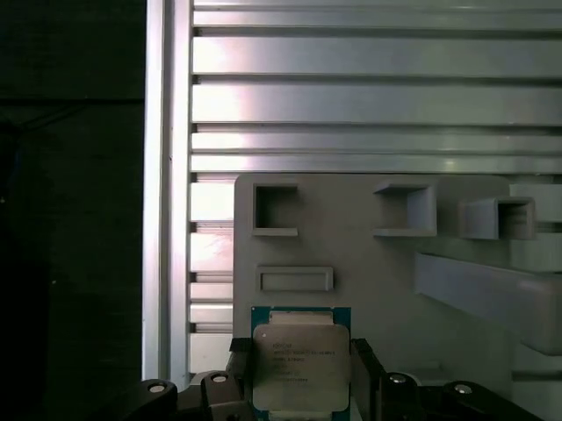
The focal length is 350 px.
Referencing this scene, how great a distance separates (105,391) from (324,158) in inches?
45.55

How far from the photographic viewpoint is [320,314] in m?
0.164

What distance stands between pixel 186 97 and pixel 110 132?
3.182ft

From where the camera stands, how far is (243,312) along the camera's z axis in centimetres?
26.8

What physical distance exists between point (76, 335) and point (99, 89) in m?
0.786

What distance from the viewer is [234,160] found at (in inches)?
11.00

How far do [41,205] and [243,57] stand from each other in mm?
1102

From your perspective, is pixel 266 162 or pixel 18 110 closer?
pixel 266 162

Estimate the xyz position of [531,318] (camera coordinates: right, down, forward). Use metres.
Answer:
(0.101, 0.042, 0.138)

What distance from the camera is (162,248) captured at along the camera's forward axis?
27.6 centimetres

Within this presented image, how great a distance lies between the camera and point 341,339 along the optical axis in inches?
5.92

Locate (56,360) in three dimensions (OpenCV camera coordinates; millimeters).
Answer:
(-698, 461, 1080)

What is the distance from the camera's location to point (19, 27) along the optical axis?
1.126 m

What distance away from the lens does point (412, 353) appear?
0.269 m

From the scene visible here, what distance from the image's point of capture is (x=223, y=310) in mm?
276

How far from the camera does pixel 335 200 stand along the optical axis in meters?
0.272

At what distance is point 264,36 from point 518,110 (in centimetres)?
21.6

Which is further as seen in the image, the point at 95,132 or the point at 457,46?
the point at 95,132

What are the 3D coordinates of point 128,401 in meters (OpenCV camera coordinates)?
(-0.041, 0.052, 0.095)

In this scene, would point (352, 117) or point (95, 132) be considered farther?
point (95, 132)

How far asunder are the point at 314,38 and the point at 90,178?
1.038 metres
